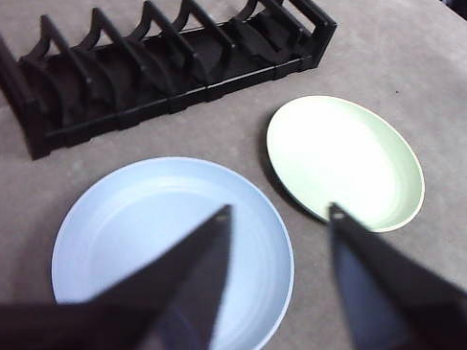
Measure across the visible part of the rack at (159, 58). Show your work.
Actual size: about 40.6 cm
Edges: (1, 89), (327, 46)
Size in pixels = sqrt((327 - 1)^2 + (89 - 46)^2) = 329 px
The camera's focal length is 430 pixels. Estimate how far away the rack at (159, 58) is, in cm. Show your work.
Distance = focal length * actual size / size in pixels = 430 * 40.6 / 329 = 53.1 cm
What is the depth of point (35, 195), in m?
0.39
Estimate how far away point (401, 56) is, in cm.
76.1
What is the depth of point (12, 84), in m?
0.38
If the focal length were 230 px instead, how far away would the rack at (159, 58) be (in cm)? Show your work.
Distance = focal length * actual size / size in pixels = 230 * 40.6 / 329 = 28.4 cm
